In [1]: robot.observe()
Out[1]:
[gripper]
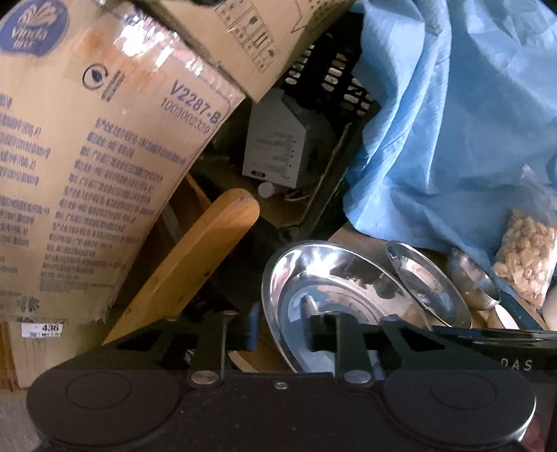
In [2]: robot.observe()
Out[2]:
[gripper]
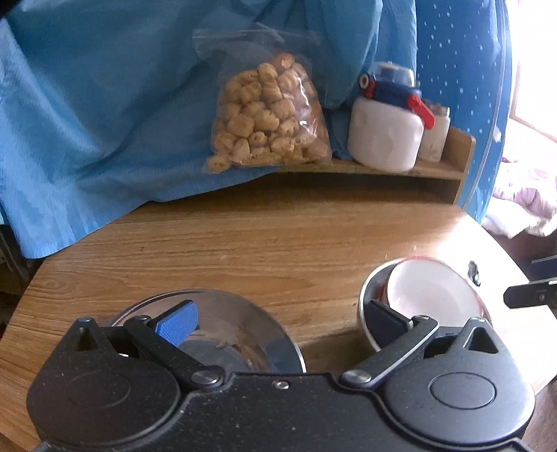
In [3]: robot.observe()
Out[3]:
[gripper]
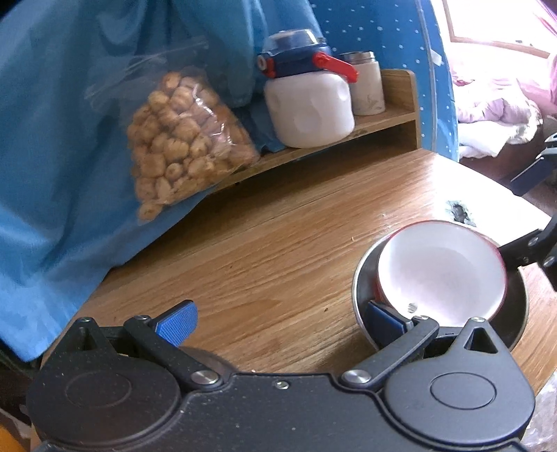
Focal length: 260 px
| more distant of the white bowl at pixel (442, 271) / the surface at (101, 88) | the surface at (101, 88) |
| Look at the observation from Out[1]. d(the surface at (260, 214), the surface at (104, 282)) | 0.229 metres |
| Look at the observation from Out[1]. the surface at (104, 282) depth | 0.203 metres |
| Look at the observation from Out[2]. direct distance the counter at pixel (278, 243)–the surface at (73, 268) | 0.273 metres |
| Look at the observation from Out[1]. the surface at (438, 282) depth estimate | 0.315 metres |
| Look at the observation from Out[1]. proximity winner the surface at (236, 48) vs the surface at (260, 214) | the surface at (236, 48) |
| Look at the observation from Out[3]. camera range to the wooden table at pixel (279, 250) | 0.289 metres |
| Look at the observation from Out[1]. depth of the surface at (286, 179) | 0.400 metres |
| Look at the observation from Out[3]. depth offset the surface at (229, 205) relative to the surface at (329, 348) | 0.223 metres |
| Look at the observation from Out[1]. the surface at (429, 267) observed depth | 0.331 metres |
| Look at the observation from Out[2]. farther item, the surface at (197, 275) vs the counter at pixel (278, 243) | the counter at pixel (278, 243) |
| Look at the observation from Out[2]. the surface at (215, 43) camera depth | 0.271 metres |
